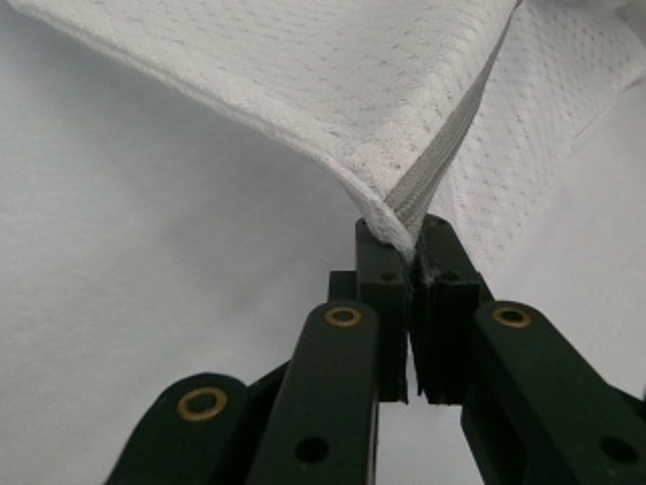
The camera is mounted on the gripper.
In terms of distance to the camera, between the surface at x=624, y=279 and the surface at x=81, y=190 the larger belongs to the surface at x=624, y=279.
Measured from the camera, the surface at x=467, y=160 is 171 mm away.
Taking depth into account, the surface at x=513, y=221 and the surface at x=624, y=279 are 69 mm apart.
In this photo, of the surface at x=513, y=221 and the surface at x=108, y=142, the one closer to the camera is the surface at x=108, y=142.
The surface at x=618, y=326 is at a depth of 180 mm.
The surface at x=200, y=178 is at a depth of 134 mm.
